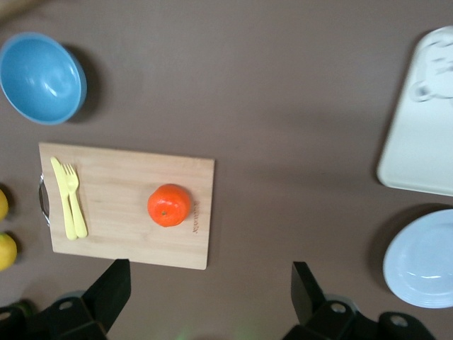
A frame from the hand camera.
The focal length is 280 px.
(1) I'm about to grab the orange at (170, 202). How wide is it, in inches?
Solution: Close to 3.0 inches.
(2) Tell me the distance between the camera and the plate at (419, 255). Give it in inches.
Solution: Its depth is about 21.3 inches.
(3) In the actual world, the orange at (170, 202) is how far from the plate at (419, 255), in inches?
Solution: The distance is about 19.5 inches.
